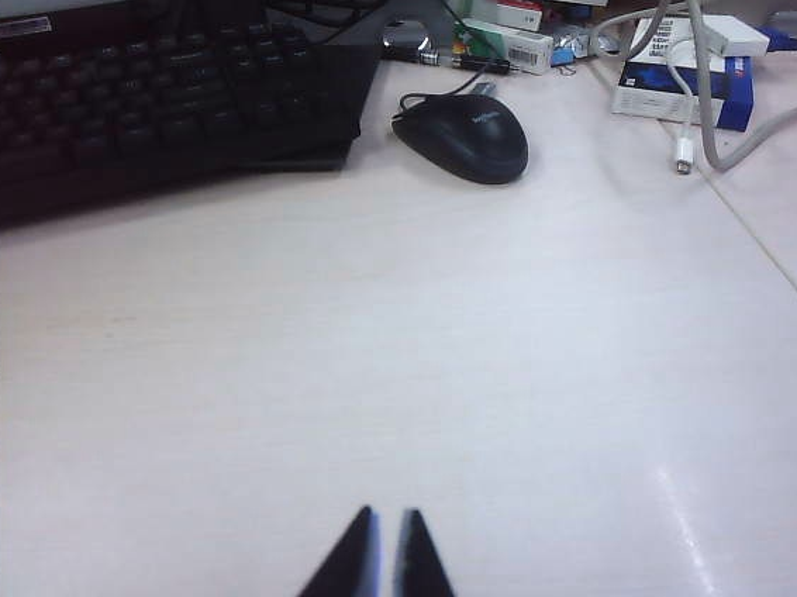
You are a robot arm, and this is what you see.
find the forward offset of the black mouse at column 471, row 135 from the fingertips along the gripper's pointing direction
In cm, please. 32.7cm.
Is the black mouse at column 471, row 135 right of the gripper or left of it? Right.
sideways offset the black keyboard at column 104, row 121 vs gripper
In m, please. Left 0.201m.
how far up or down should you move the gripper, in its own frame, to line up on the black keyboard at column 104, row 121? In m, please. Down 0.034m.
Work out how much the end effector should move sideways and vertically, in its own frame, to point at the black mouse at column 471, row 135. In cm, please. Right 1.8cm, down 4.7cm.
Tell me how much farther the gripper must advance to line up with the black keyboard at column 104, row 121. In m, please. 0.308m.
